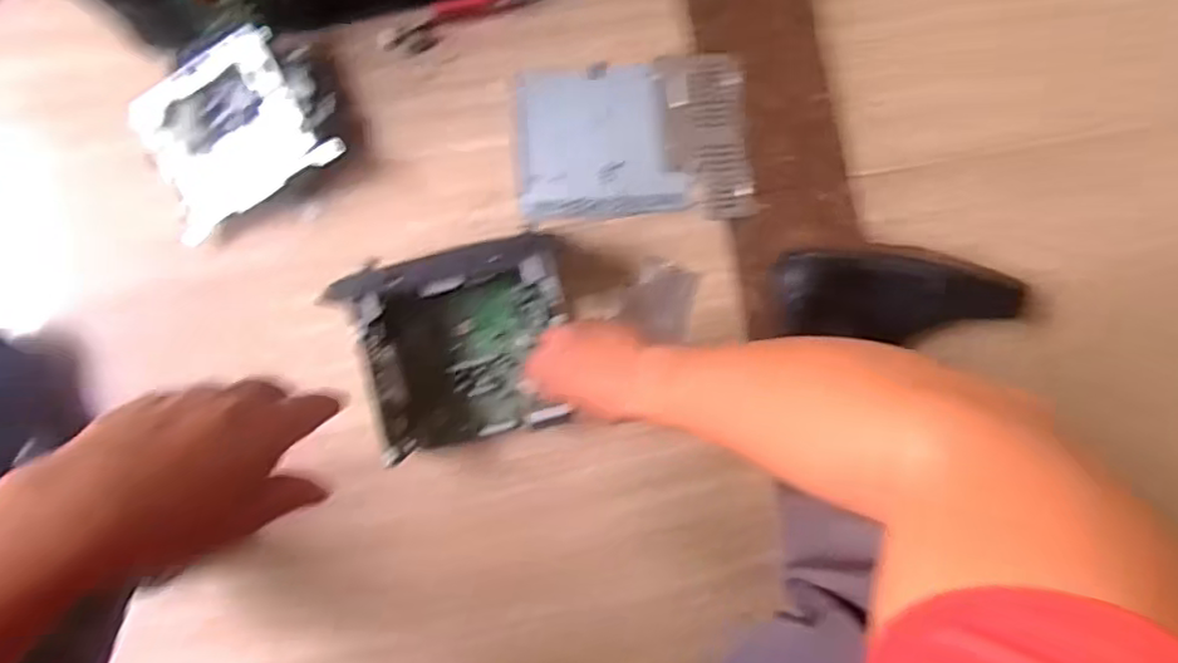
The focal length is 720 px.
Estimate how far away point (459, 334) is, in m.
0.610
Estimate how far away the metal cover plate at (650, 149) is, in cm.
75.7
